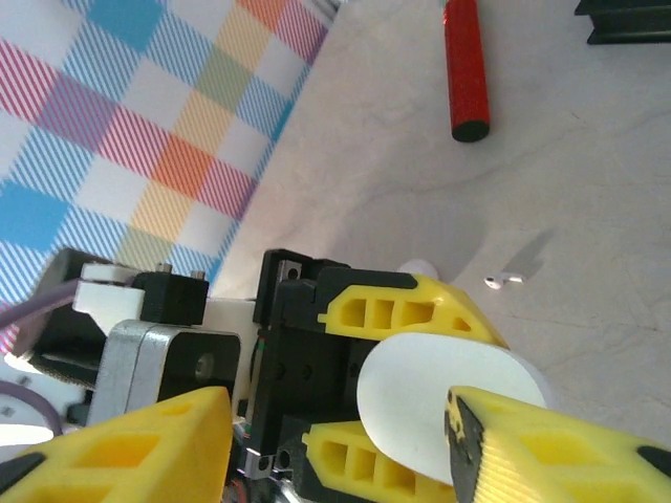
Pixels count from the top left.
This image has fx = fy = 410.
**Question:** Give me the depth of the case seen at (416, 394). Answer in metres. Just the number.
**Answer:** 0.127

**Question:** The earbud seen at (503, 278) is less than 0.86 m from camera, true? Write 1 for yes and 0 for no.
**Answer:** 1

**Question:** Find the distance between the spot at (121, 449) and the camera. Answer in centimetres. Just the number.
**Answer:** 7.1

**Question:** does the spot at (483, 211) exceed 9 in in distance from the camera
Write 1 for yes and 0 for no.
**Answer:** 1

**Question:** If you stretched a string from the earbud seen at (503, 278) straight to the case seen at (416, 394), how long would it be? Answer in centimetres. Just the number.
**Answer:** 27.3

